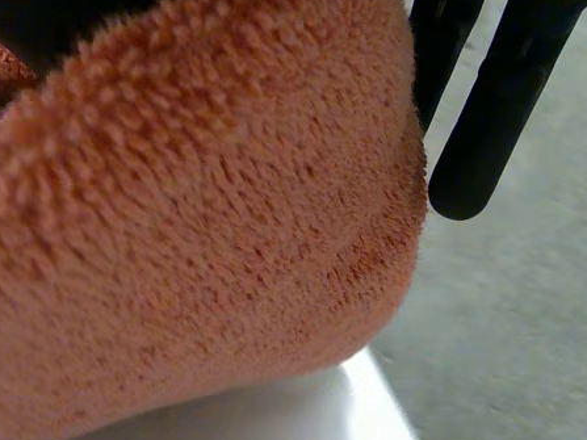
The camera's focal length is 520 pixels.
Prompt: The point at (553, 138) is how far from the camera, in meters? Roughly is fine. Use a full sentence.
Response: Measured from the camera, the point at (553, 138) is 0.54 meters away.

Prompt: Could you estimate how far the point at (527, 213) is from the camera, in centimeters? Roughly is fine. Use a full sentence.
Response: From the viewpoint of this photo, the point at (527, 213) is 56 centimeters away.

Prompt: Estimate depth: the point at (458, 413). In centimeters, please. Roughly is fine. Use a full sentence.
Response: Along the camera's viewing axis, the point at (458, 413) is 63 centimeters out.

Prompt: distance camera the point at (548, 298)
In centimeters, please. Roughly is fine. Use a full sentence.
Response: The camera is separated from the point at (548, 298) by 60 centimeters.

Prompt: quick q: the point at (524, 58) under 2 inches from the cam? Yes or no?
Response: no

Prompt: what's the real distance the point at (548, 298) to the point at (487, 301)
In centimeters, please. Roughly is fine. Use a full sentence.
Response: The vector from the point at (548, 298) to the point at (487, 301) has a length of 8 centimeters.

